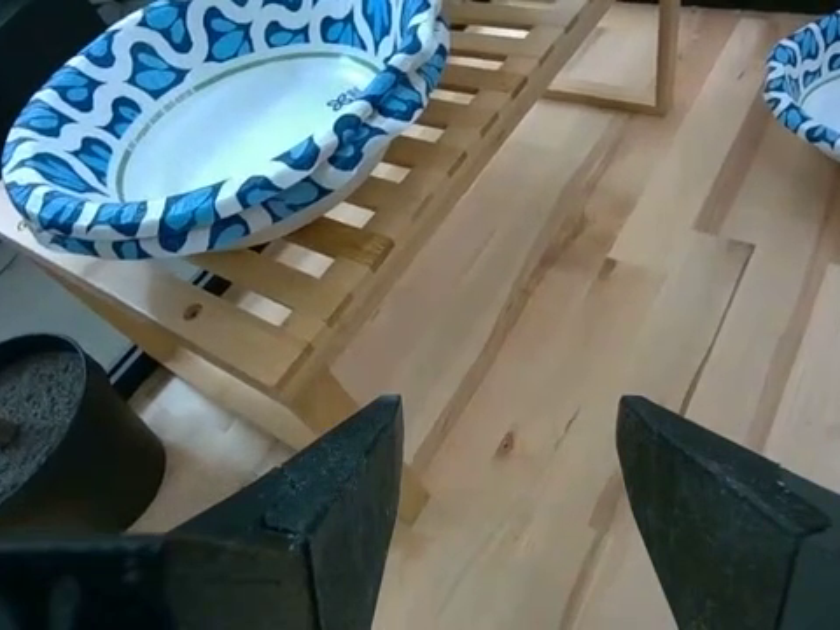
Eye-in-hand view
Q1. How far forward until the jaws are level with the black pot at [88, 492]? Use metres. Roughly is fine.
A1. 0.17 metres

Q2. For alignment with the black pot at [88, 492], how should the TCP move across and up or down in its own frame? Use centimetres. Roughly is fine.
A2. left: 22 centimetres, then down: 15 centimetres

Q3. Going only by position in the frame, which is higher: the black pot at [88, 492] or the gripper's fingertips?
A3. the gripper's fingertips

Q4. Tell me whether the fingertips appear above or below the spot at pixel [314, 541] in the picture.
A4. above

